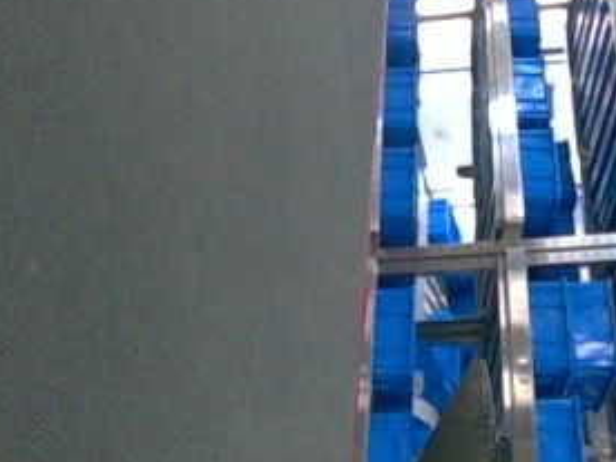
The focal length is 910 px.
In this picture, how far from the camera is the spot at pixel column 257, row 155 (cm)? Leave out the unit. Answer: 53.4
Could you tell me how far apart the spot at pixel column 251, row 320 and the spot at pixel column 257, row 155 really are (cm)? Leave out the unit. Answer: 9.7
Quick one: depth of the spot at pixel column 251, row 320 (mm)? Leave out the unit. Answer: 505
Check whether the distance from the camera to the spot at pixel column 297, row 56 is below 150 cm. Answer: Yes
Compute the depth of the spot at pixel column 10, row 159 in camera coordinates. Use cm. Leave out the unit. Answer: 28.7
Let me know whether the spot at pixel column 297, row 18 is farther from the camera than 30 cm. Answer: Yes
